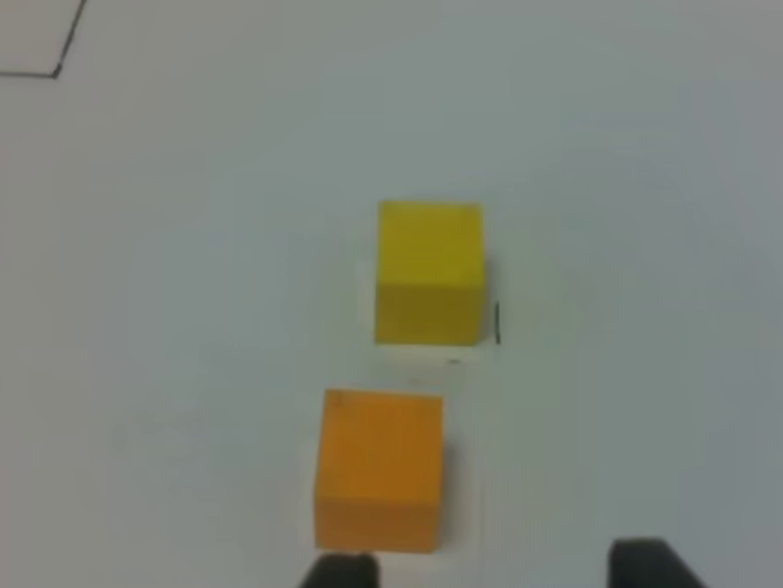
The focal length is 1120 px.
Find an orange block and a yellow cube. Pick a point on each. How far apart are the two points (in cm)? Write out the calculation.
Orange block: pixel (378, 483), depth ~ 36.0 cm
Yellow cube: pixel (432, 277), depth ~ 41.5 cm
Offset across the image ~ 7.0 cm
Depth offset = 41.5 - 36.0 = 5.5 cm
Total distance = sqrt(offset across the image**2 + depth offset**2) = sqrt(7.0**2 + 5.5**2) = 8.9 cm
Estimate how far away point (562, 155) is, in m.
0.52
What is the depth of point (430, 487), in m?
0.36
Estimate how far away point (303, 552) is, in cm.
38.5
